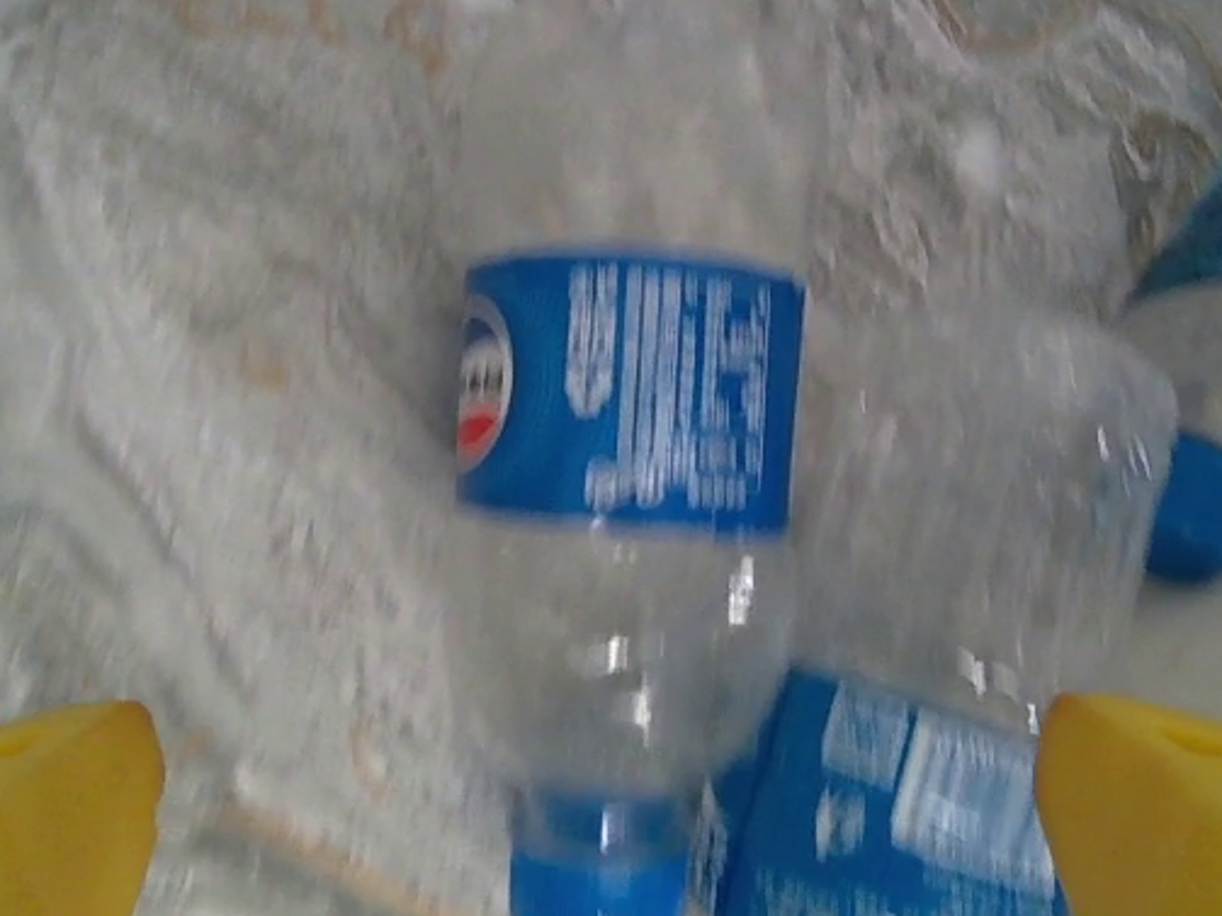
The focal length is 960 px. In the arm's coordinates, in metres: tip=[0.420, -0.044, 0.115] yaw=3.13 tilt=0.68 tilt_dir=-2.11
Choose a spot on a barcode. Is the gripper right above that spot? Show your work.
Barcode: at (965, 817)
Going straight down, the gripper lands at: (448, 664)
Offset right in the image ~ 0.075 m
Offset up in the image ~ -0.023 m
Image right, in the arm's axes = (cos(yaw), sin(yaw)) = (cos(3.13), sin(3.13)) = (-1.000, 0.012)
Image up, in the arm's axes = (-sin(yaw), cos(yaw)) = (-0.012, -1.000)
Move = offset right * image right + offset up * image up = 0.075 * (-1.000, 0.012) + (-0.023) * (-0.012, -1.000) = (-0.075, 0.024) m
Target = tip + move = (0.420, -0.044) + (-0.075, 0.024) = (0.345, -0.020) m
Length of the move = sqrt((-0.075)**2 + 0.024**2) = 0.079 m
Lined up (within 0.02 m)? 0.079 >= 0.02, so no
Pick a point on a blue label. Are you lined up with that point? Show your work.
Blue label: at (630, 382)
Going straight down, the gripper lands at: (448, 664)
Offset right in the image ~ 0.021 m
Offset up in the image ~ 0.042 m
Image right, in the arm's axes = (cos(yaw), sin(yaw)) = (cos(3.13), sin(3.13)) = (-1.000, 0.012)
Image up, in the arm's axes = (-sin(yaw), cos(yaw)) = (-0.012, -1.000)
Move = offset right * image right + offset up * image up = 0.021 * (-1.000, 0.012) + 0.042 * (-0.012, -1.000) = (-0.022, -0.042) m
Target = tip + move = (0.420, -0.044) + (-0.022, -0.042) = (0.398, -0.086) m
Length of the move = sqrt((-0.022)**2 + (-0.042)**2) = 0.047 m
Lined up (within 0.02 m)? 0.047 >= 0.02, so no
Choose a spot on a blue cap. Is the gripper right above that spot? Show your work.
Blue cap: at (1208, 509)
Going straight down, the gripper lands at: (448, 664)
Offset right in the image ~ 0.164 m
Offset up in the image ~ 0.024 m
Image right, in the arm's axes = (cos(yaw), sin(yaw)) = (cos(3.13), sin(3.13)) = (-1.000, 0.012)
Image up, in the arm's axes = (-sin(yaw), cos(yaw)) = (-0.012, -1.000)
Move = offset right * image right + offset up * image up = 0.164 * (-1.000, 0.012) + 0.024 * (-0.012, -1.000) = (-0.164, -0.022) m
Target = tip + move = (0.420, -0.044) + (-0.164, -0.022) = (0.256, -0.066) m
Length of the move = sqrt((-0.164)**2 + (-0.022)**2) = 0.165 m
Lined up (within 0.02 m)? 0.165 >= 0.02, so no
